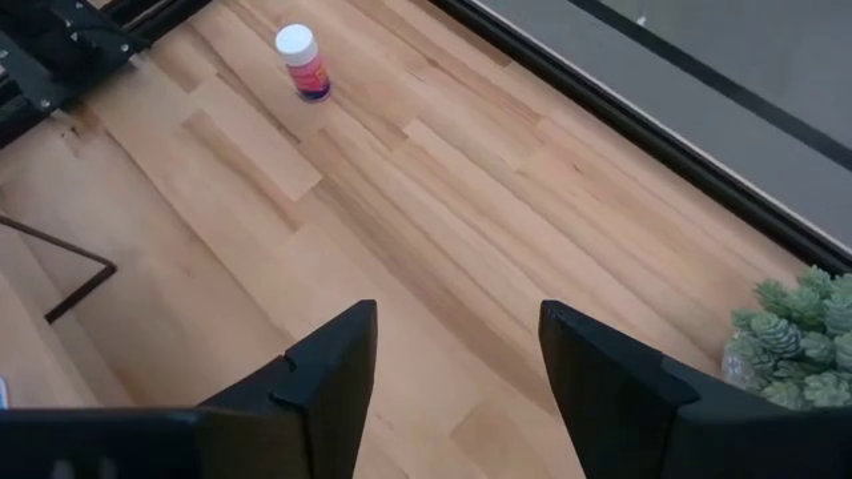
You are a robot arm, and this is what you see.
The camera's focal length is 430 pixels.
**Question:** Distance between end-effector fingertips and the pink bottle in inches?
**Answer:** roughly 15.9 in

